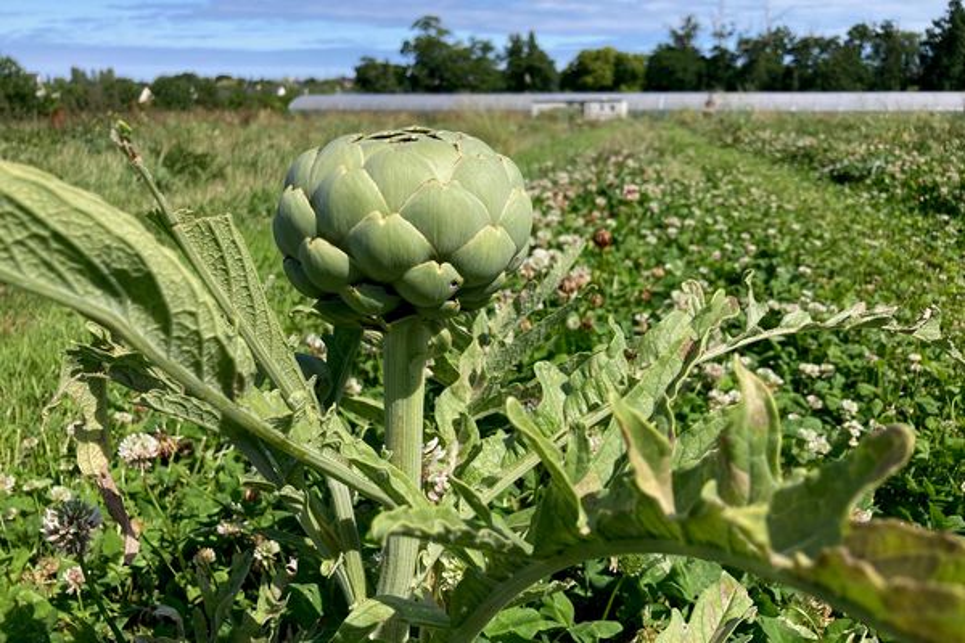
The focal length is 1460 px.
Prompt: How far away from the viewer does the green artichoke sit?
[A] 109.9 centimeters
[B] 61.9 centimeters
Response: B

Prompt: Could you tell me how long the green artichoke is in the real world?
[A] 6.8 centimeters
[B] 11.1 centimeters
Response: B

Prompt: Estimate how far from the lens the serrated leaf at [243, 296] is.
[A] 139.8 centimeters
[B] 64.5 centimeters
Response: B

